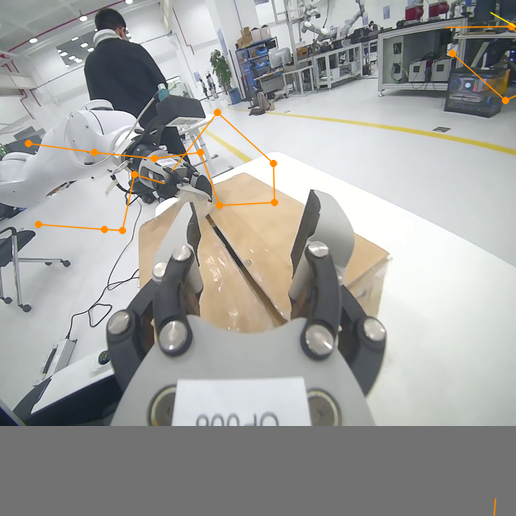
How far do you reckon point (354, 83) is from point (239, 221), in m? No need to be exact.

About 5.0 m, straight-line.

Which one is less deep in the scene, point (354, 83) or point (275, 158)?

Looks like point (275, 158).

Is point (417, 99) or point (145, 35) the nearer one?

Point (417, 99), I think.

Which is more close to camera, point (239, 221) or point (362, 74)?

It looks like point (239, 221) is nearer.

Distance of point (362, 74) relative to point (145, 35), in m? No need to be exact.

~6.4 m

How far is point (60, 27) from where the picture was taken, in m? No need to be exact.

Estimated at 4.5 m.

